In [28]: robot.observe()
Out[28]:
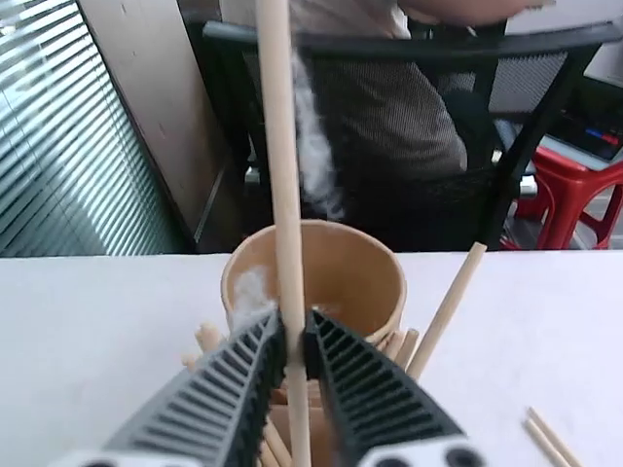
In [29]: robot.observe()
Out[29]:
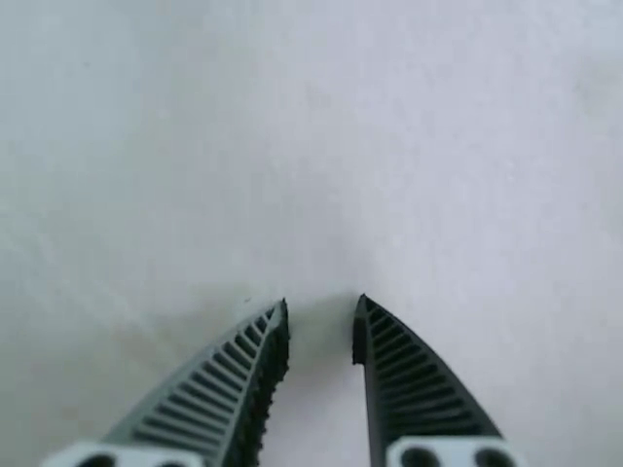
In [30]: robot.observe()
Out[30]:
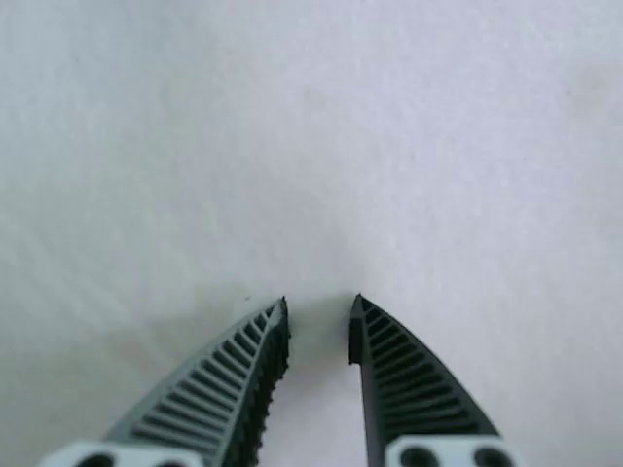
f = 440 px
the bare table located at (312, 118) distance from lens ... 135mm.
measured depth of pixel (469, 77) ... 137mm.
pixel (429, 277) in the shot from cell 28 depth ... 433mm.
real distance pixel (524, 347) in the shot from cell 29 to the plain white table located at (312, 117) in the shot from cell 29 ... 105mm.
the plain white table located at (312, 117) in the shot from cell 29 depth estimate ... 144mm.
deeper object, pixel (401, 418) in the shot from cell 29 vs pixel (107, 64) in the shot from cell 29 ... Pixel (107, 64) in the shot from cell 29.
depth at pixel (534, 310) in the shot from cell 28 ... 391mm.
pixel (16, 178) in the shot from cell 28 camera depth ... 739mm.
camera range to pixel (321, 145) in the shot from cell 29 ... 145mm.
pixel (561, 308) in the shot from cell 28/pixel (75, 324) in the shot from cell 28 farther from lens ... Pixel (75, 324) in the shot from cell 28.
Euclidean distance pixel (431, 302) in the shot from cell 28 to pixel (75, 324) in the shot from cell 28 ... 356mm.
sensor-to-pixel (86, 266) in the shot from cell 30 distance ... 135mm.
